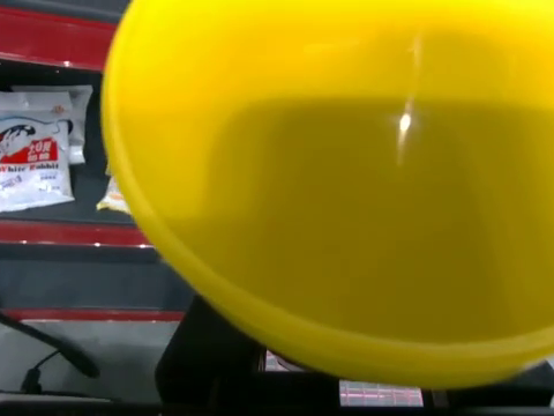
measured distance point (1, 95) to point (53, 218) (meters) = 0.240
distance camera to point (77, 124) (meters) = 0.726
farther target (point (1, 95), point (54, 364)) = point (54, 364)
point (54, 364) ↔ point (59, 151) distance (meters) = 0.633
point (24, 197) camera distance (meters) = 0.663
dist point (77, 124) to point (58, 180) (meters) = 0.121
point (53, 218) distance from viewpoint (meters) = 0.672
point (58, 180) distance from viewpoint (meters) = 0.675
